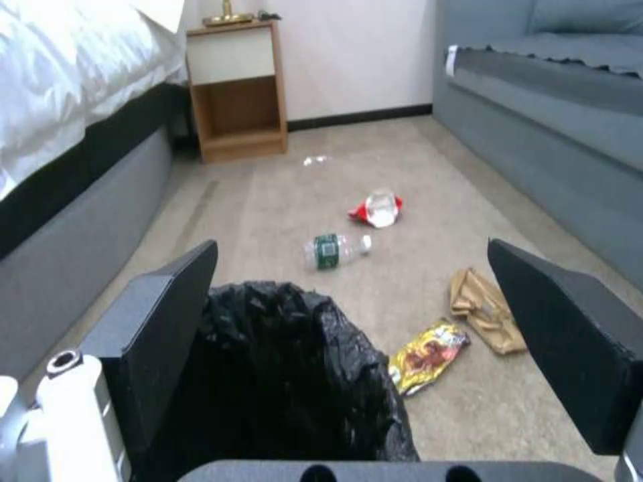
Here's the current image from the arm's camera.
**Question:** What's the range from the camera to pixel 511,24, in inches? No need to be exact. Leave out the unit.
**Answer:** 61

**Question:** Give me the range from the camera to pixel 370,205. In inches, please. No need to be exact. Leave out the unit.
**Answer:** 38

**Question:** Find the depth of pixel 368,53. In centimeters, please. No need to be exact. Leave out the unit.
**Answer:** 174

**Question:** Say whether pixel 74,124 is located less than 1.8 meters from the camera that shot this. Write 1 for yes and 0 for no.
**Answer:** 1

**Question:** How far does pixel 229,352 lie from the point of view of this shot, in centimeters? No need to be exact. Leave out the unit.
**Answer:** 31

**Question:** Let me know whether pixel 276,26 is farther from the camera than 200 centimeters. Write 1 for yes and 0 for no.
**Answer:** 0

